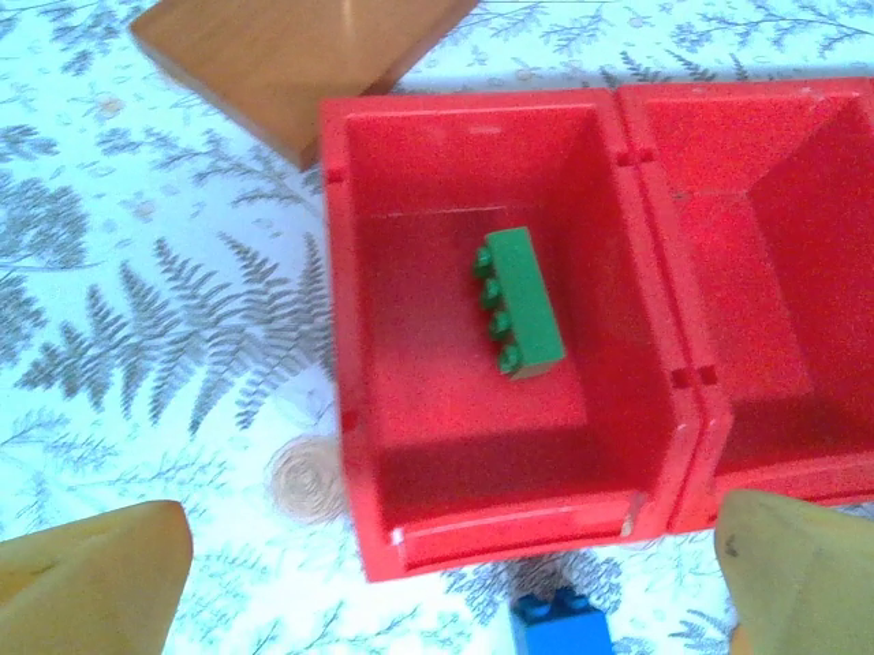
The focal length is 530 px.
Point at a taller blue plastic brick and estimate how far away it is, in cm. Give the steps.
Location: (566, 627)
Edge pixels: (512, 621), (605, 621)
Span in the image = 605 - 512 = 93 px
Actual span ≈ 3.6 cm
Depth = focal length · actual span / span in the image = 530 · 3.6 / 93 = 20.5 cm
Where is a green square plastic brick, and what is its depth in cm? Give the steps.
Location: (514, 296)
Edge pixels: (493, 232), (536, 375)
Span in the image = √((536 - 493)² + (375 - 232)²) = 149 px
Actual span ≈ 6.7 cm
Depth = focal length · actual span / span in the image = 530 · 6.7 / 149 = 23.8 cm
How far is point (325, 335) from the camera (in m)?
0.26
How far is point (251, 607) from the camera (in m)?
0.22
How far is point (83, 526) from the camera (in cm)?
8.2
